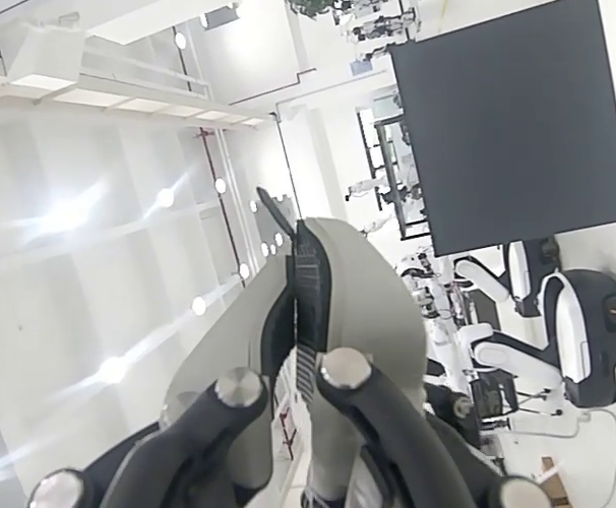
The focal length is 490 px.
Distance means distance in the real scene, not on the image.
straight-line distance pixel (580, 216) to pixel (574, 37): 0.6 meters
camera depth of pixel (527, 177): 1.7 meters
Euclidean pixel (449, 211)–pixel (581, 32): 0.7 meters
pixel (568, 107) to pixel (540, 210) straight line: 0.3 meters
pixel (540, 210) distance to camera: 1.7 meters
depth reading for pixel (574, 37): 1.6 meters
